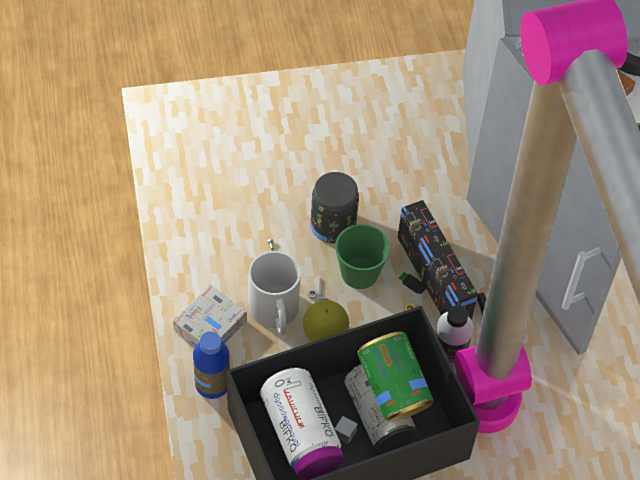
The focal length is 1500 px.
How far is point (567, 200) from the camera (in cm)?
210.1
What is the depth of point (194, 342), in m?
2.250
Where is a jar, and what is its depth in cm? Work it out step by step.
Position in the image: (333, 205)
Opposite edges: (331, 242), (337, 172)
Apparent span = √((337 - 331)² + (242 - 172)²) = 70 px
True span ≈ 11.4 cm
Distance from the camera = focal length · true span / apparent span = 1500 · 11.4 / 70 = 244.3 cm
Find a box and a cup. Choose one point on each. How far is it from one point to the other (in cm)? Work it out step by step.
Box: at (210, 317), depth ≈ 225.4 cm
Cup: at (361, 255), depth ≈ 234.8 cm
Difference in the image plane ≈ 24.7 cm
Depth difference = 234.8 - 225.4 = 9.4 cm
Total distance = √(difference in the image plane² + depth difference²) = √(24.7² + 9.4²) = 26.4 cm
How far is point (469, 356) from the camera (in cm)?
211.0
